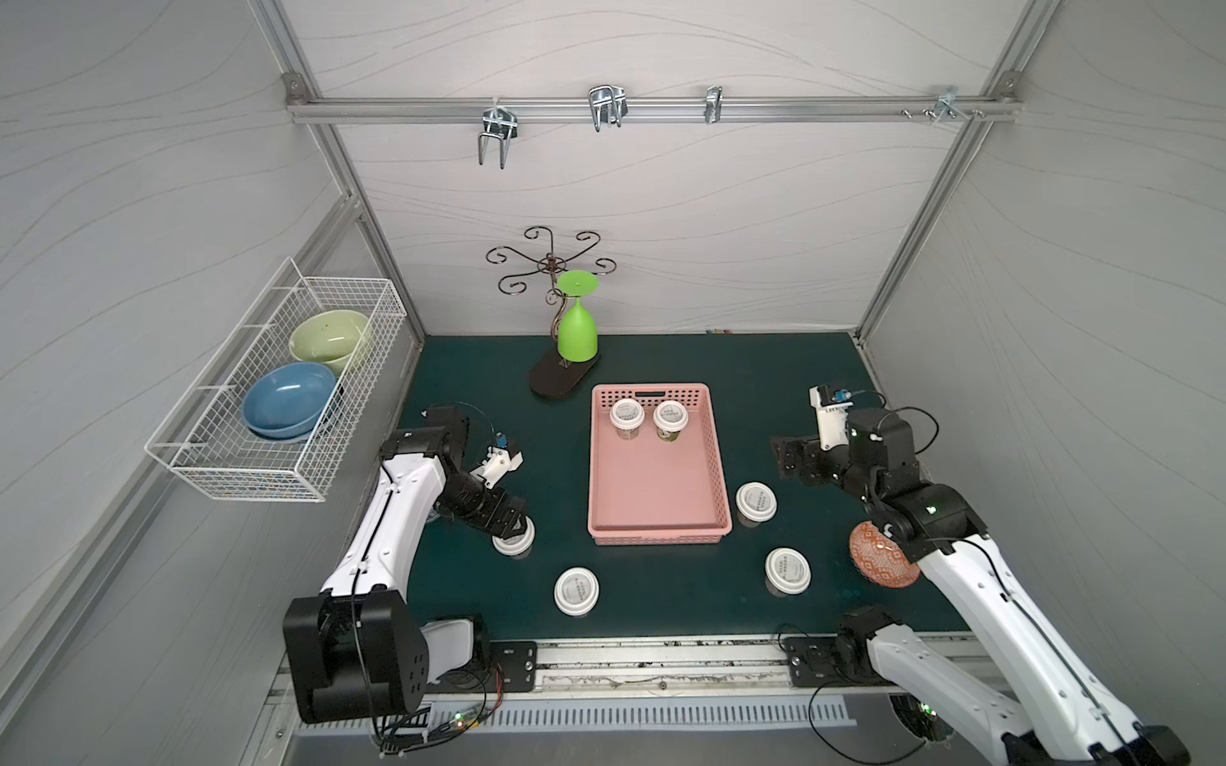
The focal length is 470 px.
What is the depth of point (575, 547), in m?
0.88
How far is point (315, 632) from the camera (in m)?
0.39
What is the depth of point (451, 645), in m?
0.59
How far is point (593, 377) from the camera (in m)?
1.15
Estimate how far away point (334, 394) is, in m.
0.62
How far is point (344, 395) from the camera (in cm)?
64.4
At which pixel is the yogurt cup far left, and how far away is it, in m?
(628, 414), 0.992 m
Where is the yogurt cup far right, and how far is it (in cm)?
(670, 416), 99.7 cm
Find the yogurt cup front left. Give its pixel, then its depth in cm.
(576, 592), 76.5 cm
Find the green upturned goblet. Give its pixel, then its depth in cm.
(578, 346), 93.1 cm
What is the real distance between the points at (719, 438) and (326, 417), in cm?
66.9
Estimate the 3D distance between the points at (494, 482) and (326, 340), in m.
0.35
